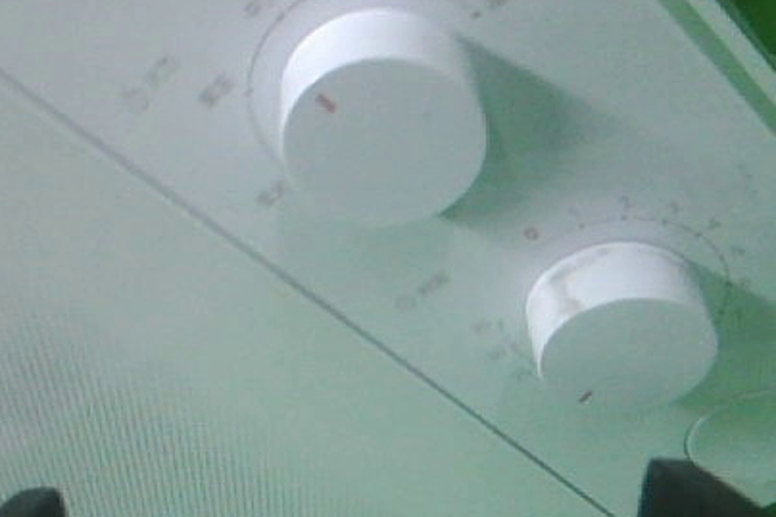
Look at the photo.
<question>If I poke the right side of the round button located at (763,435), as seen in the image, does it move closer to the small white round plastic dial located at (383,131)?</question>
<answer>yes</answer>
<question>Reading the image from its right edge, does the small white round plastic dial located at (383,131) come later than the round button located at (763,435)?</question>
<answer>yes</answer>
